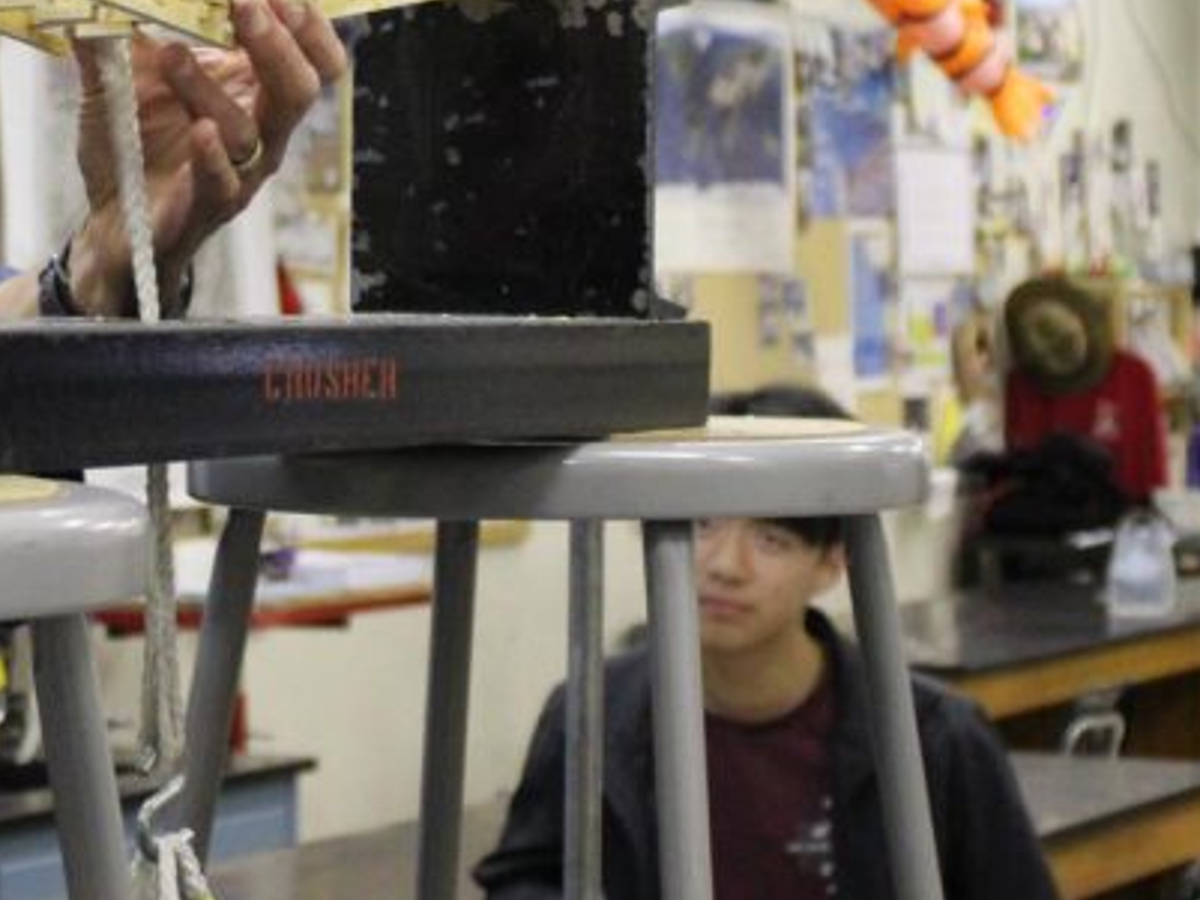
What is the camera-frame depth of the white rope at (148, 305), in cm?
153.5
